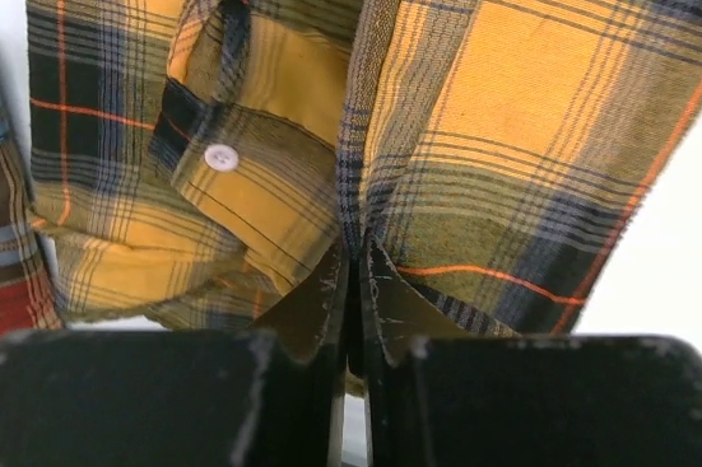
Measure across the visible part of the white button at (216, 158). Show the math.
Real size ≈ 1.4 cm
Endpoints: (204, 158), (238, 158)
Size in pixels = 238 − 204 = 34 px
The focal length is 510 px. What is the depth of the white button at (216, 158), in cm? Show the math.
Depth = focal length × real size / size in pixels = 510 × 1.4 / 34 = 21.0 cm
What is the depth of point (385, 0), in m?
0.134
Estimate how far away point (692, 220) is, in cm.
19.8
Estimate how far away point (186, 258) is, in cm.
24.0
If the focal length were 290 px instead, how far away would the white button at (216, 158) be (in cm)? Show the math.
Depth = focal length × real size / size in pixels = 290 × 1.4 / 34 = 11.9 cm
